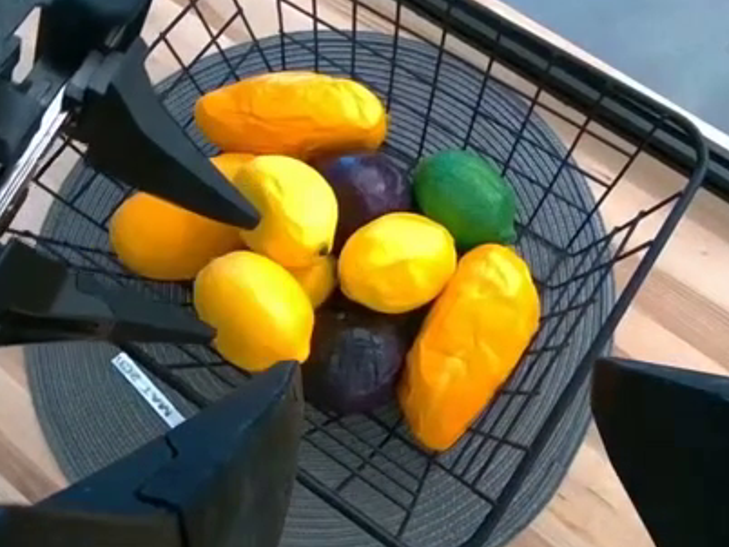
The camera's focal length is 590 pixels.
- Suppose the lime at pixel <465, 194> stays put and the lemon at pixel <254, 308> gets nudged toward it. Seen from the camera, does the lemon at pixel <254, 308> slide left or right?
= right
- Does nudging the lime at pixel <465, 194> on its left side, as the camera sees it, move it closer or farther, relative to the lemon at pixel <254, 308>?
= farther
